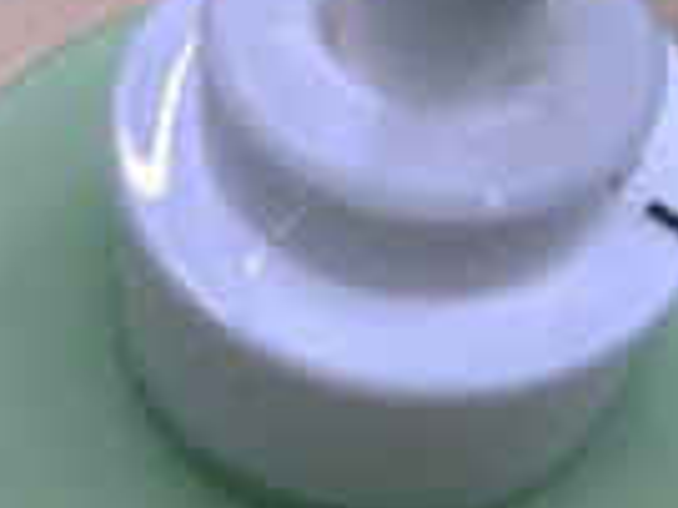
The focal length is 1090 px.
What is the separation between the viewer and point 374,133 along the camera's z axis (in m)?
0.060

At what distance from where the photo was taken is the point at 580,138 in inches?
2.43

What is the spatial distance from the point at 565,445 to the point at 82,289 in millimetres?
37

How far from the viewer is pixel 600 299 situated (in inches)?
2.58

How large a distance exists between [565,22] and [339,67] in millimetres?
14

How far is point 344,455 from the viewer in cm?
6.8

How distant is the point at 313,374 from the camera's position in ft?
0.203

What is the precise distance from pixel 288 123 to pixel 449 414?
0.063ft

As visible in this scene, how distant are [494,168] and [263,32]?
0.015m

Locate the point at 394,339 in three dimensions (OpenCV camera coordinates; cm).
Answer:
(0.3, 0.5, 6.3)

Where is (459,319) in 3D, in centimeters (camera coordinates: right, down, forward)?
(0.7, 0.4, 6.4)

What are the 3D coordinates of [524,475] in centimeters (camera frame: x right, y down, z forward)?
(1.2, 1.5, 7.5)

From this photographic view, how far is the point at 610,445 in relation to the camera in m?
0.081

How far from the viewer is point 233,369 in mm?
65

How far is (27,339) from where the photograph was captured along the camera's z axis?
0.081 meters

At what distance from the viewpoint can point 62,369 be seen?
0.080 meters
